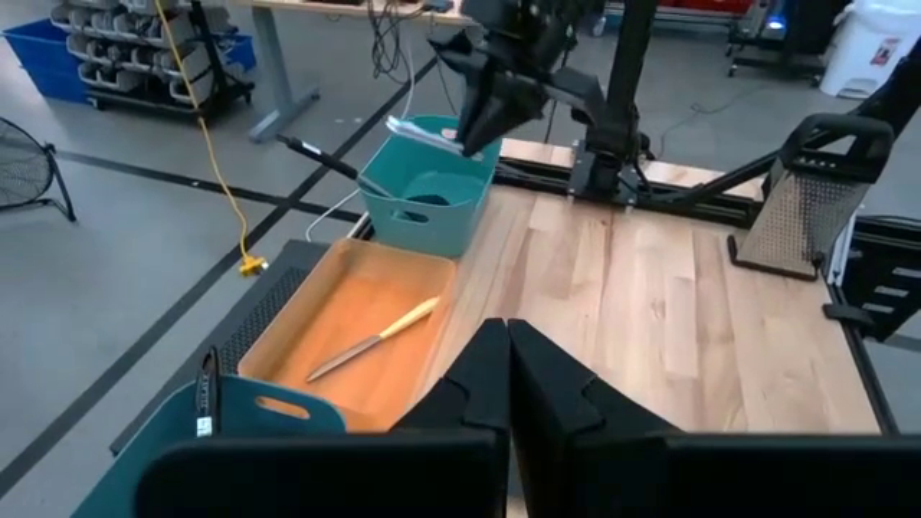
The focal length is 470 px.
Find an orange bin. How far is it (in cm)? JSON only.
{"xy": [371, 279], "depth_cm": 71.4}
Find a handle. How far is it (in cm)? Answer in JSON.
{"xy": [420, 311], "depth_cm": 65.1}
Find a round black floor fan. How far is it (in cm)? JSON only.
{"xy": [30, 171], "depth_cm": 208.6}
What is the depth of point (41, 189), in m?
2.124
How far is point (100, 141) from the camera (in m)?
2.706
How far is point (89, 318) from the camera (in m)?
1.743
